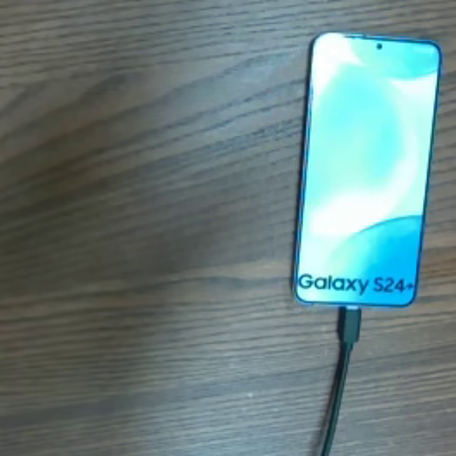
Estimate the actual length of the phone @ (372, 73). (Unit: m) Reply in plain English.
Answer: Best guess, 0.158m.
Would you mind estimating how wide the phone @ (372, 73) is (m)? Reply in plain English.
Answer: Something like 0.074m.
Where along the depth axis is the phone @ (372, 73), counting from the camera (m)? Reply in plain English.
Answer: 0.319m.
